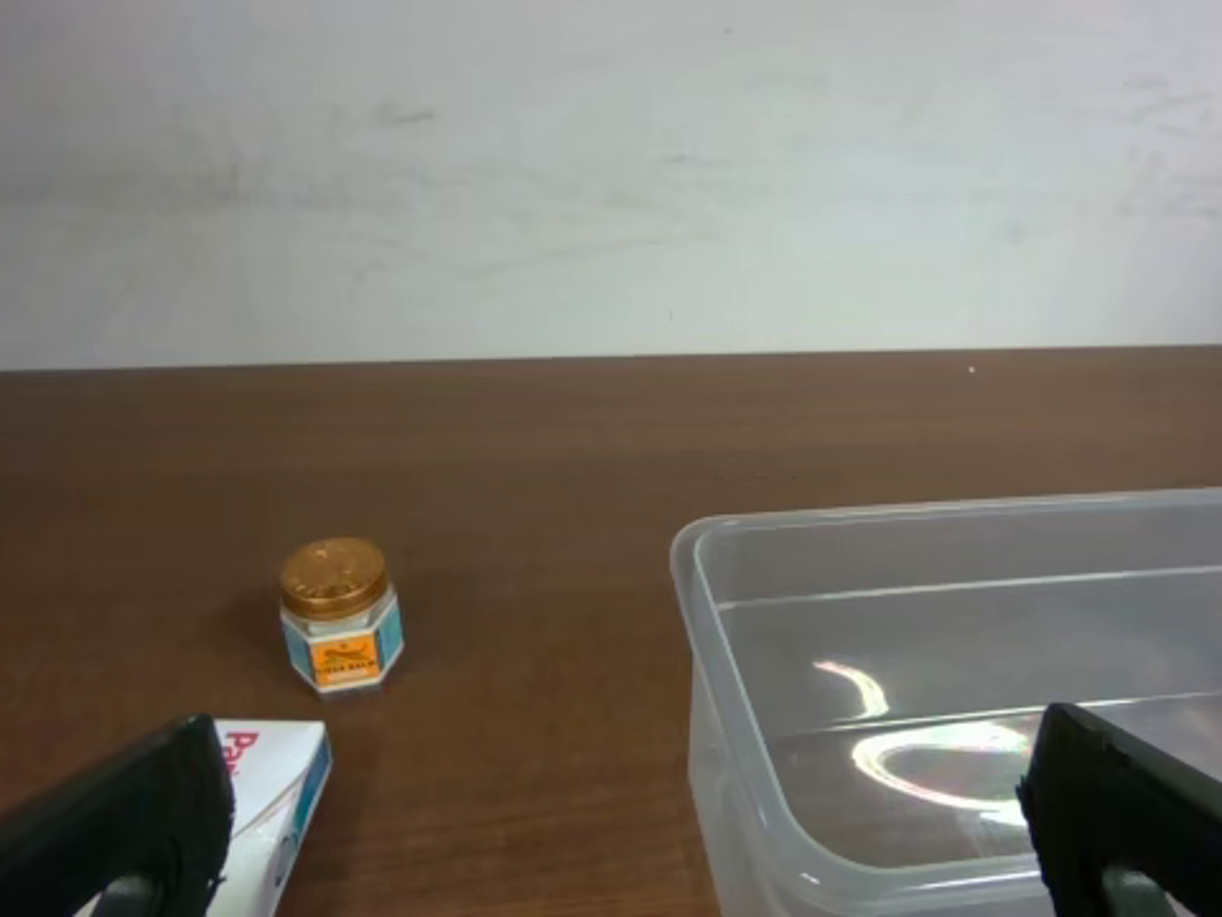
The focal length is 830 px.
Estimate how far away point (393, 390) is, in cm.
56.4
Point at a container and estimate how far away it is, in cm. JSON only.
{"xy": [1220, 612], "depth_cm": 33.0}
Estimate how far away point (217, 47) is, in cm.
49.6
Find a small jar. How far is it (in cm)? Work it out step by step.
Location: (342, 615)
Opposite edges: (328, 541), (353, 690)
Size in pixels = √((353 − 328)² + (690 − 541)²) = 151 px
Real size ≈ 5.8 cm
Depth = focal length × real size / size in pixels = 830 × 5.8 / 151 = 31.9 cm
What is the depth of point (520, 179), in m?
0.562
